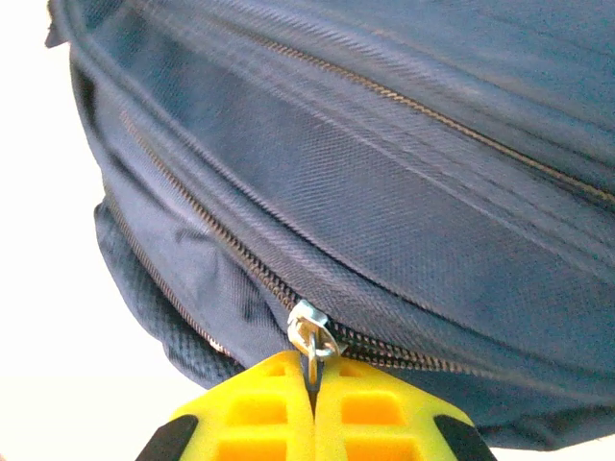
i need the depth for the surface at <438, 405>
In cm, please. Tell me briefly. About 6.5 centimeters from the camera.
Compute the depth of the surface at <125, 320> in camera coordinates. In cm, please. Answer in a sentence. Its depth is about 23.1 centimeters.
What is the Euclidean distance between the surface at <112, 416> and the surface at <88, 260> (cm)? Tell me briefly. Somewhere around 9.7 centimeters.
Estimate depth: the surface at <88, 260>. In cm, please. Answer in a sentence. Its depth is about 24.3 centimeters.
